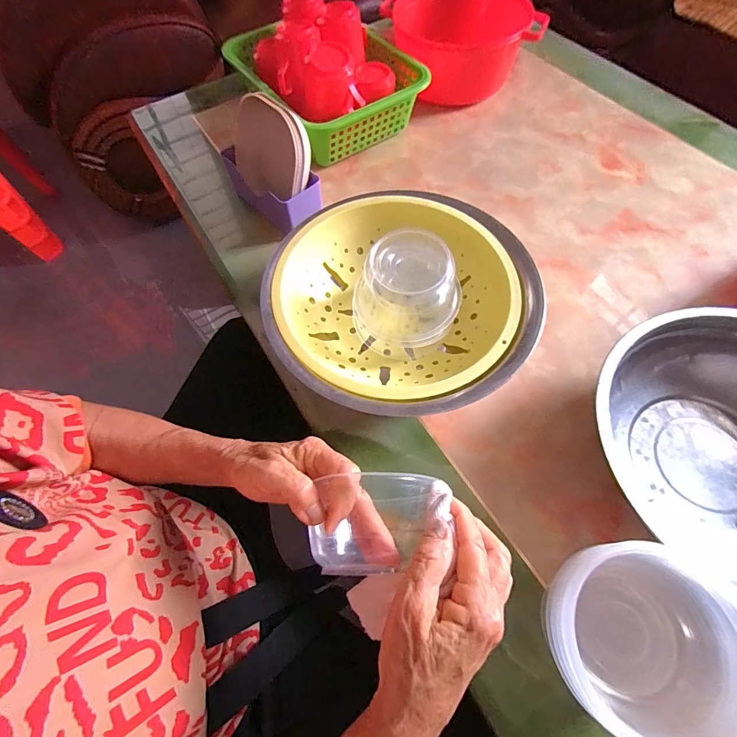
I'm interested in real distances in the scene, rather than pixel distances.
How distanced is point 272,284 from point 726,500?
1.596ft

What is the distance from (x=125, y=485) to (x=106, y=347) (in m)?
1.446

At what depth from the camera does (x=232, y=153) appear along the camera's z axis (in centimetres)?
54.9

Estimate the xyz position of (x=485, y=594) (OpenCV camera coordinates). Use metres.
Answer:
(0.067, 0.130, 0.215)

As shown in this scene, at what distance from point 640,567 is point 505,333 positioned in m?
0.216

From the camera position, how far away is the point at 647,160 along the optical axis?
1.918 ft

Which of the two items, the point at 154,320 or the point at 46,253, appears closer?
the point at 46,253

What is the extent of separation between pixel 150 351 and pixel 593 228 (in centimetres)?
157.6

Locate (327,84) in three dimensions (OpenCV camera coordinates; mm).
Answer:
(-57, -379, 510)

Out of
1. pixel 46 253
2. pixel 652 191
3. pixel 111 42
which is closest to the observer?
pixel 652 191

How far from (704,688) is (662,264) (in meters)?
0.446

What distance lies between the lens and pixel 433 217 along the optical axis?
45.3 cm

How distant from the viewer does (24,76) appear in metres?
1.071

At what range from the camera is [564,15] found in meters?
1.075

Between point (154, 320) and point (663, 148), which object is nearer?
point (663, 148)

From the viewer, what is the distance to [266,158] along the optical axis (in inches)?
21.93

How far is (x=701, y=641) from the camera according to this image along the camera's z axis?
0.834 feet

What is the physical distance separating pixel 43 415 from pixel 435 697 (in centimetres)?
33.5

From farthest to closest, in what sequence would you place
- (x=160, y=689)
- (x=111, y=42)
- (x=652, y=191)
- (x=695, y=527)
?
(x=111, y=42)
(x=652, y=191)
(x=695, y=527)
(x=160, y=689)

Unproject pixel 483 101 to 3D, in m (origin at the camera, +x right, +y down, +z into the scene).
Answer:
(0.194, -0.454, 0.663)

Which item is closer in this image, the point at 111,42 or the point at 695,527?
the point at 695,527

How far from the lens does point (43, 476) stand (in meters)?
0.244

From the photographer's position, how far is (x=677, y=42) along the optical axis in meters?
0.975
